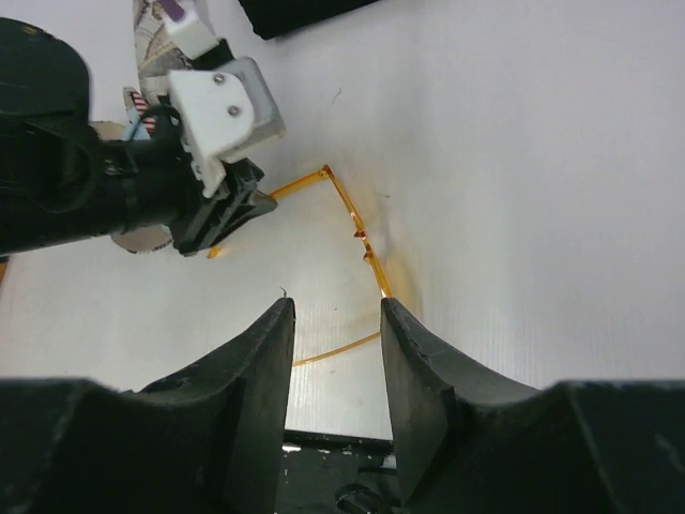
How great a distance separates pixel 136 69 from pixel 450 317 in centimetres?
42.8

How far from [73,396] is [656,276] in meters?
0.370

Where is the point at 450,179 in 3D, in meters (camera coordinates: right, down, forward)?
(0.091, -0.067, 0.353)

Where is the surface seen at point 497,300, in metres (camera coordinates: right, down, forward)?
(0.123, 0.033, 0.332)

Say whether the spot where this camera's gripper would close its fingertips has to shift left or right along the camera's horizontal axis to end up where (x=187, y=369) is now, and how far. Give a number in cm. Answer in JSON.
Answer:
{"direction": "left", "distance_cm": 3.0}

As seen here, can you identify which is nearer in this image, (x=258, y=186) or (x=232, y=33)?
(x=258, y=186)

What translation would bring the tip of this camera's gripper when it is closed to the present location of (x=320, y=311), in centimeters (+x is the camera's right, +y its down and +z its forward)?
(-1.7, 3.0, 22.0)

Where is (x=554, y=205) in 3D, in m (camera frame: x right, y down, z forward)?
(0.168, -0.042, 0.328)

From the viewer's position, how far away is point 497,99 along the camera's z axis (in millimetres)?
351

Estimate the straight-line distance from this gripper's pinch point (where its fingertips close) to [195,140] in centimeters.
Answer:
14.2

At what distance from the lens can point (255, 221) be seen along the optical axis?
398 mm

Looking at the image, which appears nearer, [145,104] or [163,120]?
[163,120]

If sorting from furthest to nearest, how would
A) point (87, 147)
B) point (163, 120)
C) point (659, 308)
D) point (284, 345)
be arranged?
1. point (659, 308)
2. point (163, 120)
3. point (87, 147)
4. point (284, 345)

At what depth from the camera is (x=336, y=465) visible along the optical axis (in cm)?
34.7

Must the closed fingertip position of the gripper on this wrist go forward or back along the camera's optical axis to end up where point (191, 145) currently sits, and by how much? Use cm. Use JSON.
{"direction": "forward", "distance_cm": 10.2}

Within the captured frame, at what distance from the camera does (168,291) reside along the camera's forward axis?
414 mm

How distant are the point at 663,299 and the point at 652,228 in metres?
0.053

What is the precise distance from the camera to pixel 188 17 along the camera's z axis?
0.216 metres

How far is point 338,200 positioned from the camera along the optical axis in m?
0.378

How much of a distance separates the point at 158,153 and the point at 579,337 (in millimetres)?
325

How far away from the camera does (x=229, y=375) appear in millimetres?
81

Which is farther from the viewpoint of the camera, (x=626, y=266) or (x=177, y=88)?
(x=626, y=266)

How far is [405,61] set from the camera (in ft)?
1.239

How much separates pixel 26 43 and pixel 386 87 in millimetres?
275

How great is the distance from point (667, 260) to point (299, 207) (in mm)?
295

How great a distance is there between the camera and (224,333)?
15.44 inches

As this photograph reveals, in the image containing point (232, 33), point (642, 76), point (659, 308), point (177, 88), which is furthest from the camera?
point (232, 33)
